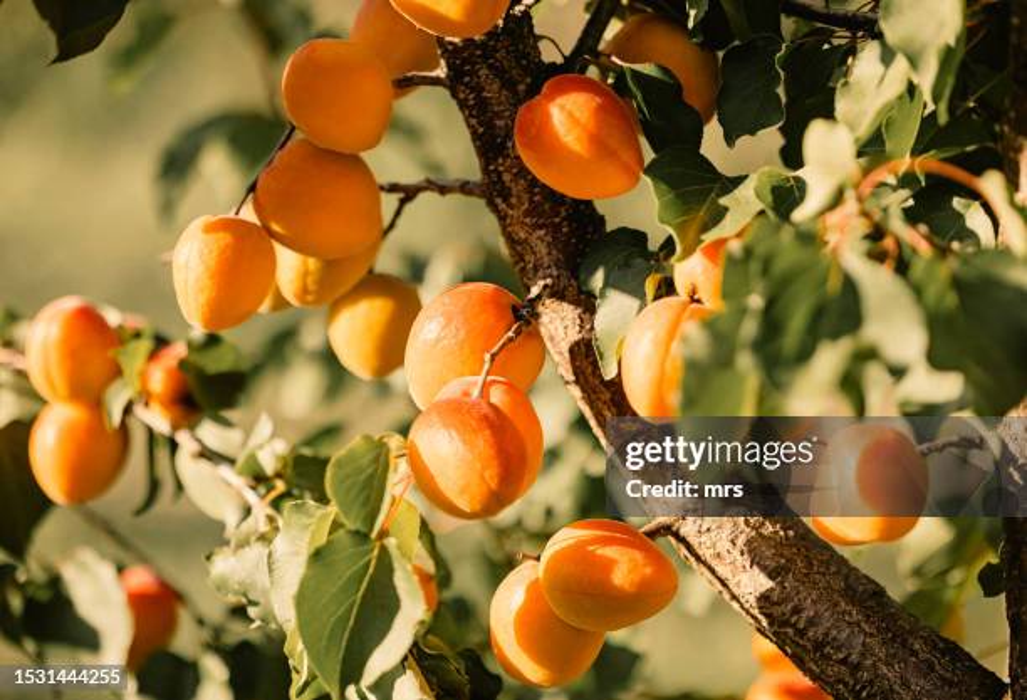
(1) Can I get the width of the green leaf near x=356, y=610 (mm)? Just the number.
Solution: 51
(2) Could you estimate how far the apricot near x=606, y=574 is from the camera (mm)? Just the number.
Solution: 682
(3) Measure longest side of the yellow apricot near x=469, y=341. Report lengths in mm. Just the number.
Solution: 44
(4) 20 millimetres wide hole, the apricot near x=606, y=574 pass or not
True or false?
Solution: False
(5) Depth estimate for the yellow apricot near x=469, y=341, please. Report lengths in mm. Just the number.
Solution: 717
(6) Which is closer: the green leaf near x=356, y=610, the cluster of apricots near x=79, y=398?
Solution: green leaf
